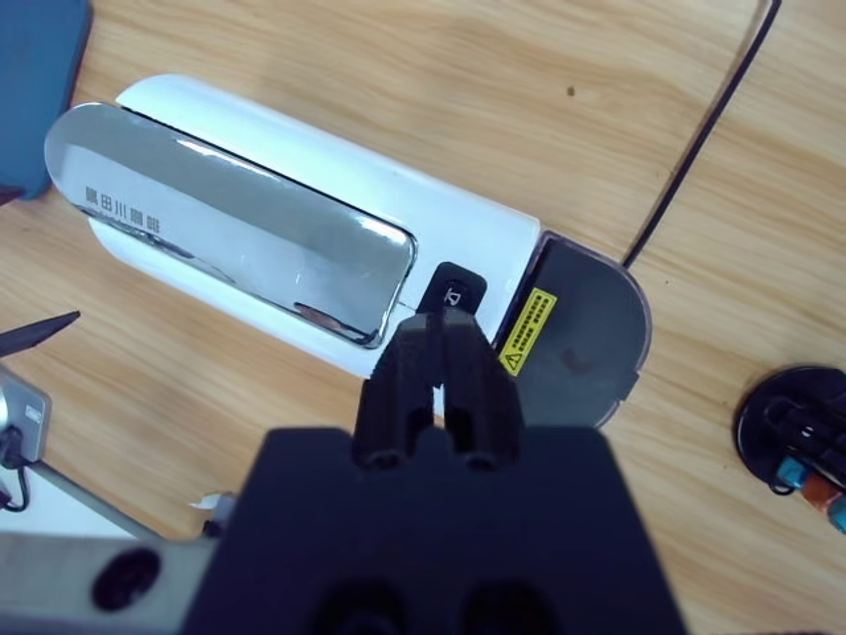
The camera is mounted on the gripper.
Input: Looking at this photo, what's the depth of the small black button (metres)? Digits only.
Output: 0.14
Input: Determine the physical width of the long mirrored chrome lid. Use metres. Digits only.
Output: 0.05
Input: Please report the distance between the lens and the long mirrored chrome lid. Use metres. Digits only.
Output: 0.16
